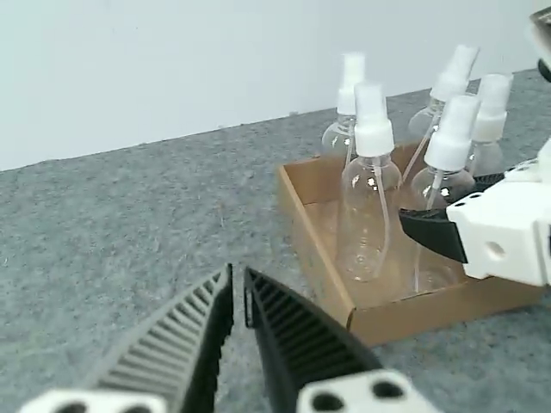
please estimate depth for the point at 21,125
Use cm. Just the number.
42.4
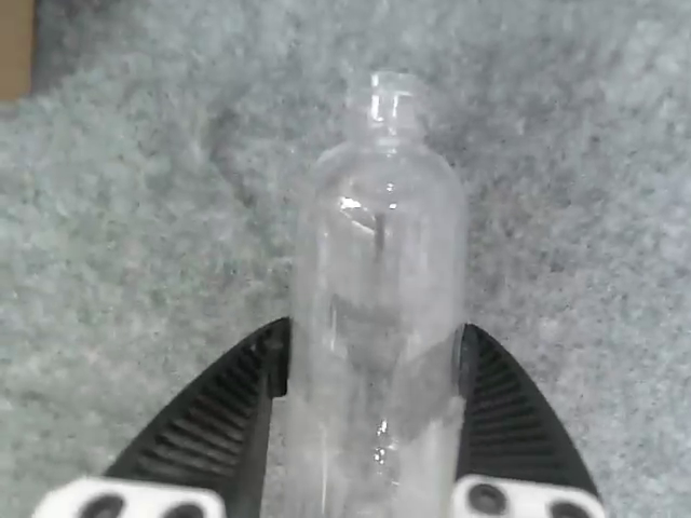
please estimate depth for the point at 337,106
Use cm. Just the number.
13.2
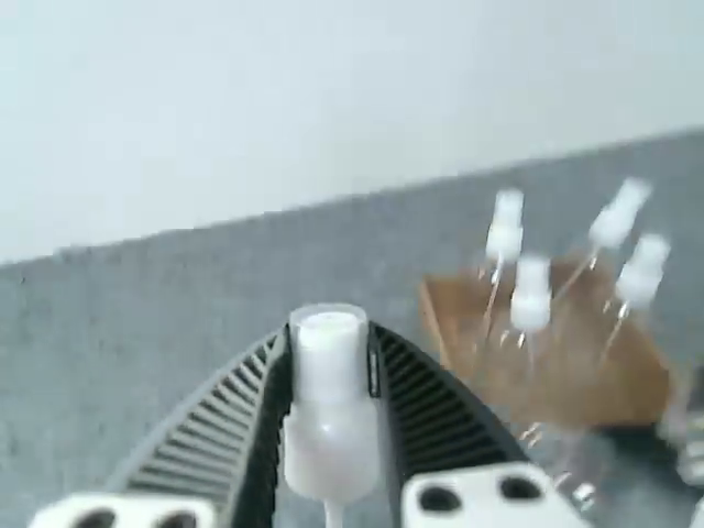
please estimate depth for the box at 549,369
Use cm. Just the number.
41.1
